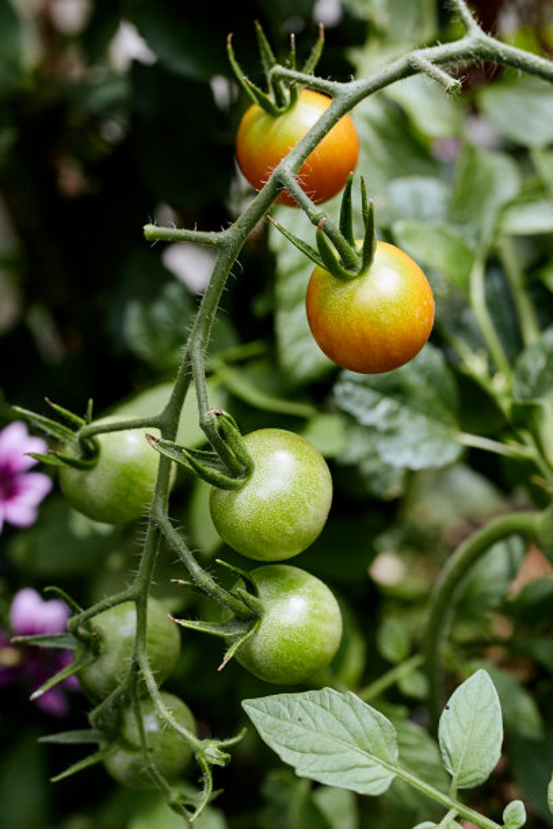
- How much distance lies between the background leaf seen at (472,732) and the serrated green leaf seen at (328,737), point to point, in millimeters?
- 31 millimetres
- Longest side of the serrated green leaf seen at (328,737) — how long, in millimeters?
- 35 millimetres
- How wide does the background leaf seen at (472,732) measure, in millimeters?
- 14 millimetres
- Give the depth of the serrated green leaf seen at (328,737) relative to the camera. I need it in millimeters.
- 274 millimetres
